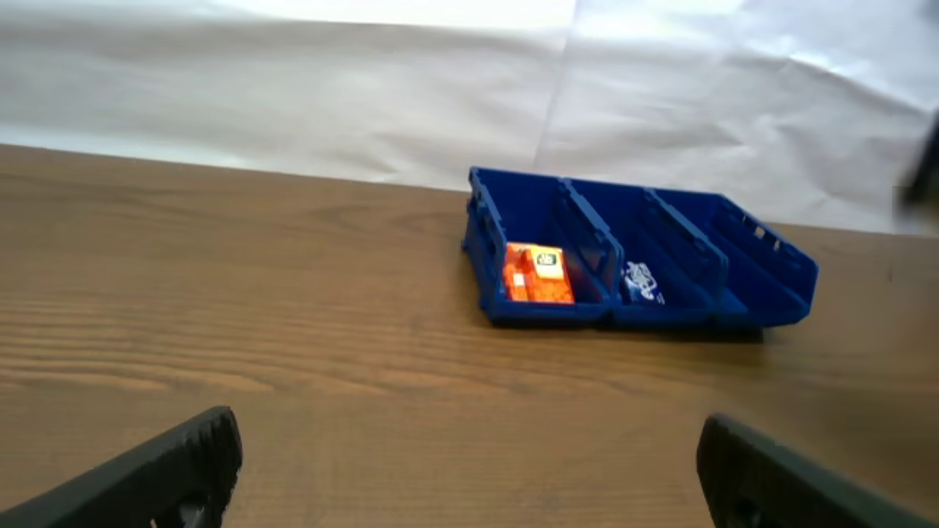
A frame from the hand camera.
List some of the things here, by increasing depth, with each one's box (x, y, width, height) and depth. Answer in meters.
1. blue plastic bin: [464, 167, 355, 162]; 0.403 m
2. orange box: [503, 242, 71, 62]; 0.408 m
3. blue and white packet: [622, 261, 43, 44]; 0.441 m

